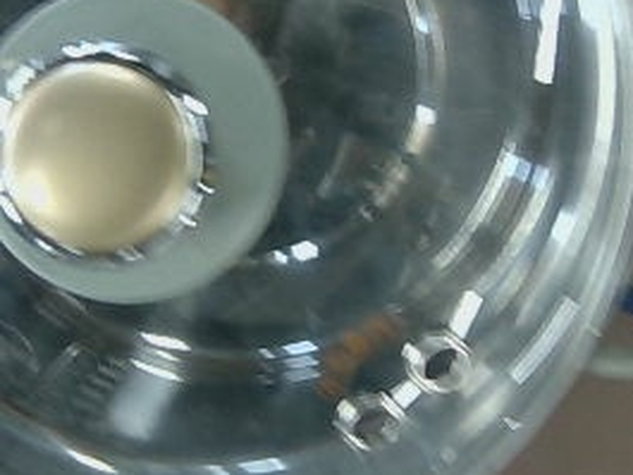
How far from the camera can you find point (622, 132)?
282mm

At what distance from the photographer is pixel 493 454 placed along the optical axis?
0.935 feet

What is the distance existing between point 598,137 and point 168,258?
0.124 m

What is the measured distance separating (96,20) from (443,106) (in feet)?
0.439

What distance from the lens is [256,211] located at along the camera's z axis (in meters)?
0.228

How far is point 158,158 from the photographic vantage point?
0.219m

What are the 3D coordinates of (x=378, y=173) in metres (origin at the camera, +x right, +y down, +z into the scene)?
(0.019, -0.020, 0.340)

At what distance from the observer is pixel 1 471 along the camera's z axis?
29.8 centimetres

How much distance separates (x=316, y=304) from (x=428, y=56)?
0.270 ft

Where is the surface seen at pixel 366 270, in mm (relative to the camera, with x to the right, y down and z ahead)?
(15, 10, 337)

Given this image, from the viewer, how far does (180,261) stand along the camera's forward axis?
0.759ft

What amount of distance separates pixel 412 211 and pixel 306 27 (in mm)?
65

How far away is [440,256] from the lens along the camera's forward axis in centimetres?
32.5

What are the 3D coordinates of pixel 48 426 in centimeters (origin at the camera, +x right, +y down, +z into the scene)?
(-7.3, 5.1, 30.7)

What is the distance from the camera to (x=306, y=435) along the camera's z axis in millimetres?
316

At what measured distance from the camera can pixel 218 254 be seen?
0.231 m
